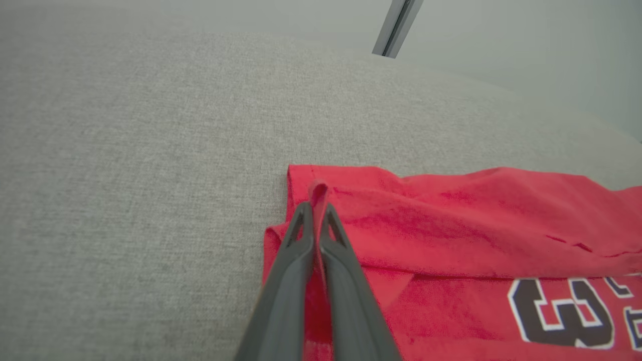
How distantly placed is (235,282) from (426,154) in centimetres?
16.7

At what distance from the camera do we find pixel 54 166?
0.402ft

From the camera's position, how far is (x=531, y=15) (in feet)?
1.833

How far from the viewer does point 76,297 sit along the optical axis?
3.69 inches

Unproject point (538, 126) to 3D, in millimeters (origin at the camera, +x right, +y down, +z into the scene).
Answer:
(274, -81, 300)

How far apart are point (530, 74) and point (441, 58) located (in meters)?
0.287

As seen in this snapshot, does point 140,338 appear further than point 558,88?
No

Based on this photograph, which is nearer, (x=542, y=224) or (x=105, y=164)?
(x=105, y=164)

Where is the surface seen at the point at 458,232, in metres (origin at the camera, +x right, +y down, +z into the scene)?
(0.079, 0.025, 0.140)

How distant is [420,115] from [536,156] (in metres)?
0.130

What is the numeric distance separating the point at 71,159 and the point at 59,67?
4.20 inches

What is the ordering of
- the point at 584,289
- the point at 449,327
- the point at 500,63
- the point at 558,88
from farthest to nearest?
the point at 558,88
the point at 500,63
the point at 584,289
the point at 449,327

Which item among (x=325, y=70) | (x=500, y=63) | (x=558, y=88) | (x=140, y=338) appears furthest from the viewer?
(x=558, y=88)

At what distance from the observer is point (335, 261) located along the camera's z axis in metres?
0.074

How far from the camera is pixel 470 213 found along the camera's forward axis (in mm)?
151

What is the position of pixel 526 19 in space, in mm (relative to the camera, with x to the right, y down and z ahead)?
(496, -415, 565)

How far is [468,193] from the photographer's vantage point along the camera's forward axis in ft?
0.537

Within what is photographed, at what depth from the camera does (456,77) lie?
0.346m

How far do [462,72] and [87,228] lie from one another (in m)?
0.824

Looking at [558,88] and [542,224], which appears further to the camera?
[558,88]

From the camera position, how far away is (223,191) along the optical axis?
0.136 metres

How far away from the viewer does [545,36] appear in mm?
597

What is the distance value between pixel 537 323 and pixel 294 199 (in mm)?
155
